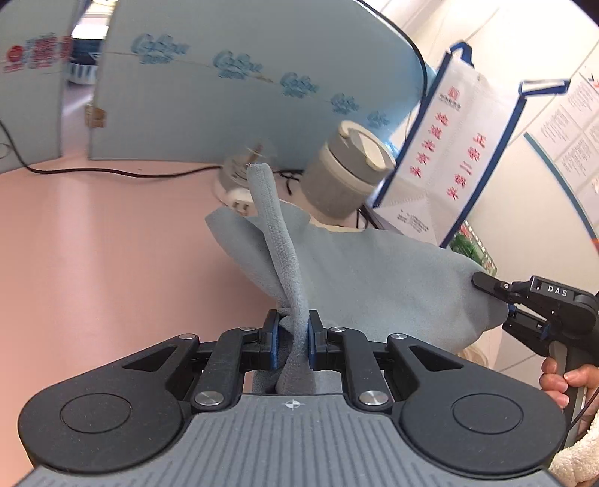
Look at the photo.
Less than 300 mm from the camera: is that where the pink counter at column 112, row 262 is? Yes.
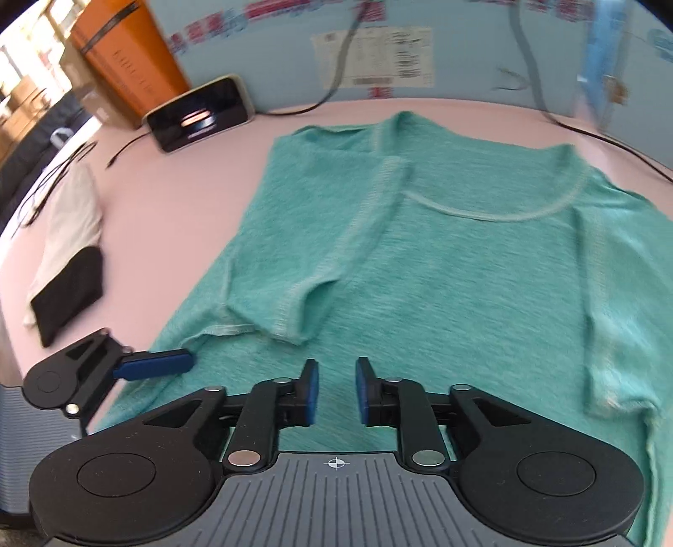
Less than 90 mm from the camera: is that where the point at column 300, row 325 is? No.
